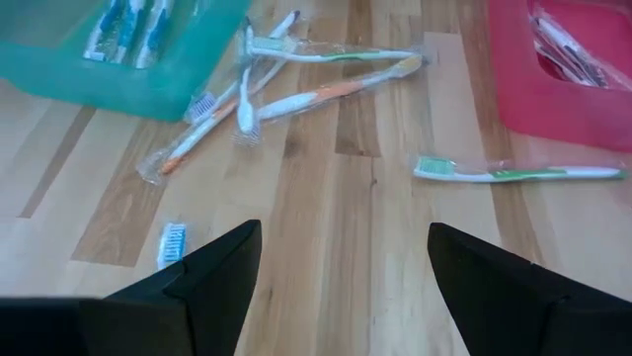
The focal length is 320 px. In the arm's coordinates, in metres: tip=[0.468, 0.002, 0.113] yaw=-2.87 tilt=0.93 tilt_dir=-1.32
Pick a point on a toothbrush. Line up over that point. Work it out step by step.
Toothbrush: pixel (435, 168)
Where the gripper would land: (324, 307)
Offset right in the picture ≈ 0.094 m
Offset up in the picture ≈ 0.109 m
Picture right, in the arm's axes = (cos(yaw), sin(yaw)) = (cos(-2.87), sin(-2.87)) = (-0.963, -0.268)
Picture up, in the arm's axes = (-sin(yaw), cos(yaw)) = (0.268, -0.963)
Move = offset right × picture right + offset up × picture up = 0.094 × (-0.963, -0.268) + 0.109 × (0.268, -0.963) = (-0.061, -0.130) m
Goal = tip + move = (0.468, 0.002) + (-0.061, -0.130) = (0.407, -0.128) m
Distance to move = √((-0.061)² + (-0.130)²) = 0.144 m
Lined up already (within 0.02 m)? 0.144 ≥ 0.02, so no
